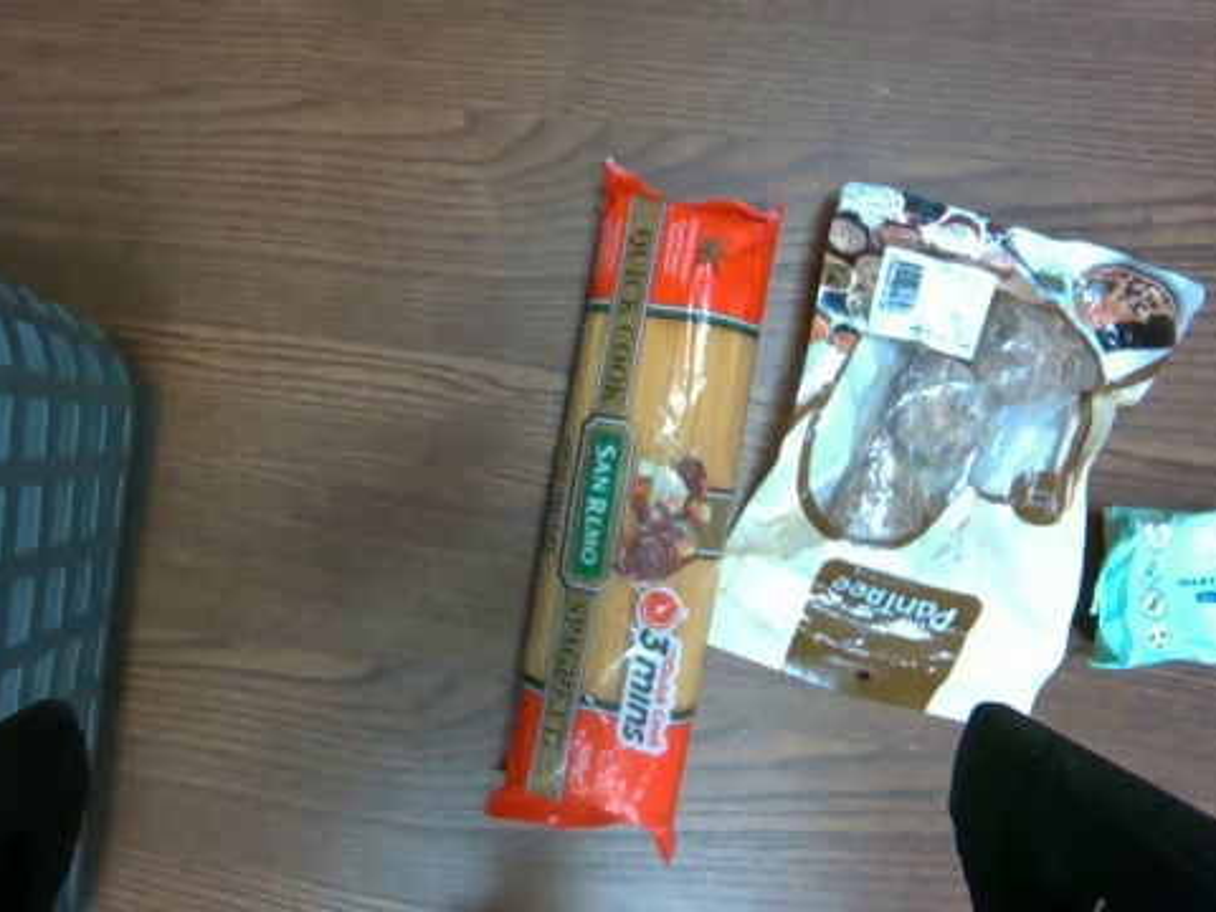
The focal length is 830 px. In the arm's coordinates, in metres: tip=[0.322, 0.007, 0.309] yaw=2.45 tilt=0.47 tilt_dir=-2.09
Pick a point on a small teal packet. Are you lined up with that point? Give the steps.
Small teal packet: at (1204, 586)
Spot straight below the gripper: (561, 532)
Offset right in the picture ~ 0.280 m
Offset up in the picture ~ -0.019 m
Picture right, in the arm's axes = (cos(yaw), sin(yaw)) = (cos(2.45), sin(2.45)) = (-0.770, 0.638)
Picture up, in the arm's axes = (-sin(yaw), cos(yaw)) = (-0.638, -0.770)
Move = offset right * picture right + offset up * picture up = 0.280 * (-0.770, 0.638) + (-0.019) * (-0.638, -0.770) = (-0.203, 0.193) m
Goal = tip + move = (0.322, 0.007) + (-0.203, 0.193) = (0.119, 0.200) m
Length of the move = sqrt((-0.203)**2 + 0.193**2) = 0.280 m
Lined up (within 0.02 m)? 0.280 >= 0.02, so no
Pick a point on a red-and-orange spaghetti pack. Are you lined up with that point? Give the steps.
Red-and-orange spaghetti pack: at (642, 492)
Spot straight below the gripper: (561, 532)
Offset right in the picture ~ 0.035 m
Offset up in the picture ~ 0.020 m
Picture right, in the arm's axes = (cos(yaw), sin(yaw)) = (cos(2.45), sin(2.45)) = (-0.770, 0.638)
Picture up, in the arm's axes = (-sin(yaw), cos(yaw)) = (-0.638, -0.770)
Move = offset right * picture right + offset up * picture up = 0.035 * (-0.770, 0.638) + 0.020 * (-0.638, -0.770) = (-0.040, 0.007) m
Goal = tip + move = (0.322, 0.007) + (-0.040, 0.007) = (0.282, 0.014) m
Length of the move = sqrt((-0.040)**2 + 0.007**2) = 0.041 m
Lined up (within 0.02 m)? 0.041 >= 0.02, so no
